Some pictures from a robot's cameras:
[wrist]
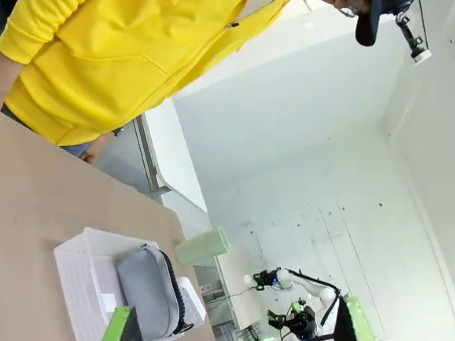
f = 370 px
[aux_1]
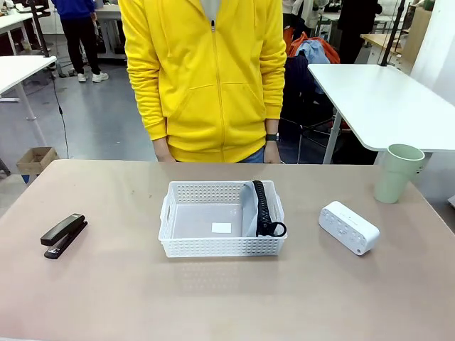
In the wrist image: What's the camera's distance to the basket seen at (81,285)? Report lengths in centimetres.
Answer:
50.4 centimetres.
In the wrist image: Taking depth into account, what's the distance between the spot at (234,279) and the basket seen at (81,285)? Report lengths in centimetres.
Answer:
147.5 centimetres.
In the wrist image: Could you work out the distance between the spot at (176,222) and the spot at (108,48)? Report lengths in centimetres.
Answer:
75.0 centimetres.
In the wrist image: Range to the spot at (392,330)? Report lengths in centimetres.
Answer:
238.2 centimetres.
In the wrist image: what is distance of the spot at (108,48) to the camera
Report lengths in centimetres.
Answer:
59.7 centimetres.
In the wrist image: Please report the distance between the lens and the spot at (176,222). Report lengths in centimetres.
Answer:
123.3 centimetres.
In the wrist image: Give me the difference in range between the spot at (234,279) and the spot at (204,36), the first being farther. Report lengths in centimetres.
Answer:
124.2 centimetres.
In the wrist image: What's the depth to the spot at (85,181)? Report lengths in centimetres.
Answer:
72.6 centimetres.
